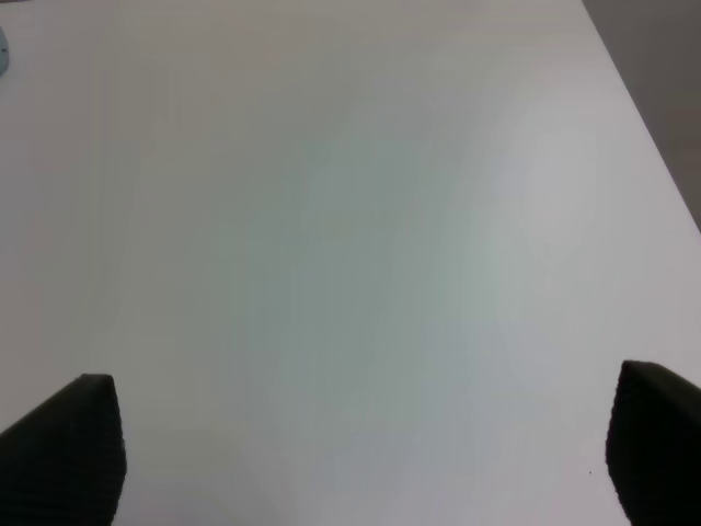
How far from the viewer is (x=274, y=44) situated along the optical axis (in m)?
0.562

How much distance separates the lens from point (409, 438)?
367 millimetres

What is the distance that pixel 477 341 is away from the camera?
0.403 meters

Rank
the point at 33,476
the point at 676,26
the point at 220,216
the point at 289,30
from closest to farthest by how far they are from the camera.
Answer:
the point at 33,476, the point at 220,216, the point at 289,30, the point at 676,26

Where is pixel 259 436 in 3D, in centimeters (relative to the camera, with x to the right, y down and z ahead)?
(-4.9, 9.4, 36.5)

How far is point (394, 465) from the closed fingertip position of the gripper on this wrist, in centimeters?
25.1

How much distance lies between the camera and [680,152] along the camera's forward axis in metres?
0.912

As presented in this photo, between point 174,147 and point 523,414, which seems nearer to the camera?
point 523,414

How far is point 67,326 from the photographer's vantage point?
40.1 centimetres

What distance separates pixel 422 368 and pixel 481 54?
30.0 cm

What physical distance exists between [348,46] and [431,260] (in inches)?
8.97

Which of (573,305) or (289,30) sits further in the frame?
(289,30)

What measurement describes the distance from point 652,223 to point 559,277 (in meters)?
0.085

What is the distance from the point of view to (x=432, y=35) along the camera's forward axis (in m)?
0.572

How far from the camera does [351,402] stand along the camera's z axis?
1.241ft

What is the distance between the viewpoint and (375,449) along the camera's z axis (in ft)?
1.190

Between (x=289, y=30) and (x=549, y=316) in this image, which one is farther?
(x=289, y=30)

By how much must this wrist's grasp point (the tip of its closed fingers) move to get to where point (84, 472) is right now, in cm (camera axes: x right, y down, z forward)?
(-4.5, 0.1, -1.8)

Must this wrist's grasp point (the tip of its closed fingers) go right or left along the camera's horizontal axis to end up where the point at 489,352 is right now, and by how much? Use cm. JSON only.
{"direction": "right", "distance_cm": 8.0}

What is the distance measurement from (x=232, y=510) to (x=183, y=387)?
0.076m

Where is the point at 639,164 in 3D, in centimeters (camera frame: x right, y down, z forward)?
(21.4, -7.5, 49.0)

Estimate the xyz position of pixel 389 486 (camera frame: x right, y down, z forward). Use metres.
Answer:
(0.022, 0.116, 0.352)

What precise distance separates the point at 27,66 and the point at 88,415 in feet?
1.719

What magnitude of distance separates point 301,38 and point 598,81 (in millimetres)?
249

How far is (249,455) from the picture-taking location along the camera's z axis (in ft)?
1.179

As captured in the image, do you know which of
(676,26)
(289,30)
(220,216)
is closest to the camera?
(220,216)

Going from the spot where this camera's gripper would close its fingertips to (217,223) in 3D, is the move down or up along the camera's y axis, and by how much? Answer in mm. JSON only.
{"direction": "up", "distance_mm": 61}
